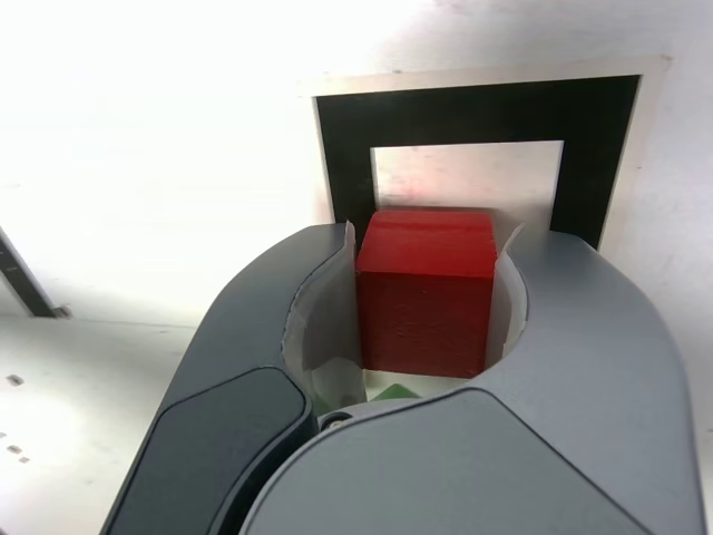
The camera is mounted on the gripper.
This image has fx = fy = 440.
point (300,138) z-depth: 15.3 centimetres
depth to the red cube at (426,290): 12.1 centimetres
estimated depth of point (59,363): 27.1 centimetres
more remote of point (496,47) and point (194,461): point (496,47)
viewer distance to point (149,35): 14.2 centimetres
closest to lens, point (162,29) or point (176,350): point (162,29)
straight-line distance point (300,138) to the red cube at (426,290): 7.3 centimetres
